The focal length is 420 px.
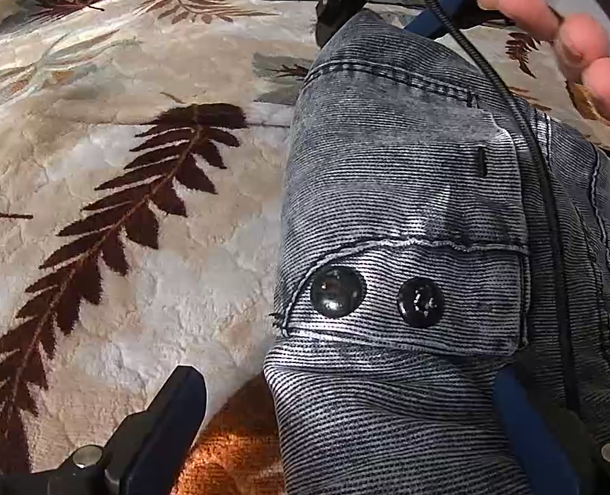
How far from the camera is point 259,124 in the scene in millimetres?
237

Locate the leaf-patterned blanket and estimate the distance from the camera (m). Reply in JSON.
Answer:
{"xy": [43, 200], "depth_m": 0.176}

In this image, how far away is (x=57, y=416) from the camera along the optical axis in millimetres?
117

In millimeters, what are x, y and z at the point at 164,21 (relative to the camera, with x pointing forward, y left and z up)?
(335, 136, 212)

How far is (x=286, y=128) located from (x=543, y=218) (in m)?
0.156

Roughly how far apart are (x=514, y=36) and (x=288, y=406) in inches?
21.84

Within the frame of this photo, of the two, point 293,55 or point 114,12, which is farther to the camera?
point 114,12

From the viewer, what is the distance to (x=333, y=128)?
0.147 meters

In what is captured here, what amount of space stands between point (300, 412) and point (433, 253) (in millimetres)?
58

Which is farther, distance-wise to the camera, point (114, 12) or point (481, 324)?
point (114, 12)

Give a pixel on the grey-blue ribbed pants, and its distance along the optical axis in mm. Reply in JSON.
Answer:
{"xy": [416, 281], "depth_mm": 112}

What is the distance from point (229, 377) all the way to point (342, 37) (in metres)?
0.147

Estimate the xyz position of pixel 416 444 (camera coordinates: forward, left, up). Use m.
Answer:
(0.088, -0.026, -0.047)

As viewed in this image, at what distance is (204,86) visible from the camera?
0.261m

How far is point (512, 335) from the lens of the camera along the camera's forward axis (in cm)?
11.1

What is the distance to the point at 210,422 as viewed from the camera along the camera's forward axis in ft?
0.412

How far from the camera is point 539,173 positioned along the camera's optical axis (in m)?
0.144

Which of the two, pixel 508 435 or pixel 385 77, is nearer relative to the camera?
pixel 508 435

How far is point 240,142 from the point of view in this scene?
0.734 ft
